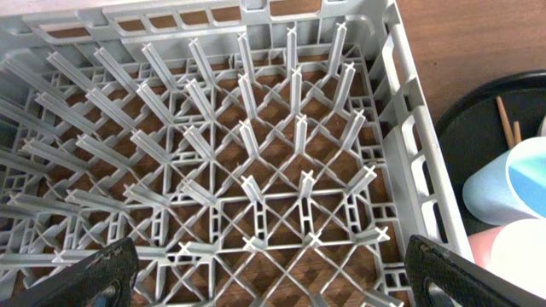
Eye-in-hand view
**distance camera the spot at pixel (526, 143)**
The spot at pixel (526, 143) sits about 9.5in away.

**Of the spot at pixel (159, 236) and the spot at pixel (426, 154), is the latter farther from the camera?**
No.

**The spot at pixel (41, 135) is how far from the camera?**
Close to 14.1in.

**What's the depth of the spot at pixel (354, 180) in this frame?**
About 11.5in from the camera.

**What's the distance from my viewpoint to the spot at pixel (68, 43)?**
It's about 14.1in away.

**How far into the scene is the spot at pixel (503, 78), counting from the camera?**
13.4in, roughly.

